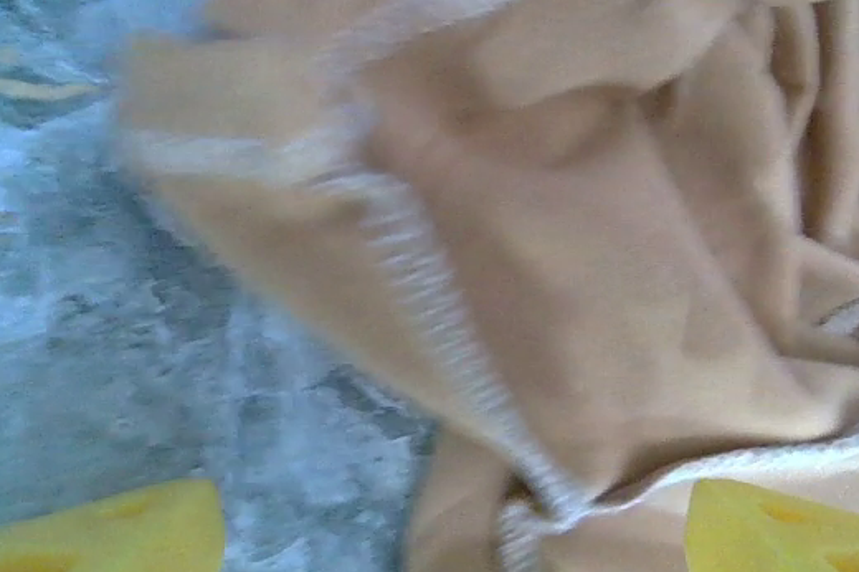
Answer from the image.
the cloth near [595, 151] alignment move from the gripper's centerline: Right 26 mm / up 41 mm
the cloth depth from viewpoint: 118 mm
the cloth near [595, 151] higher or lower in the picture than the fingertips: Higher
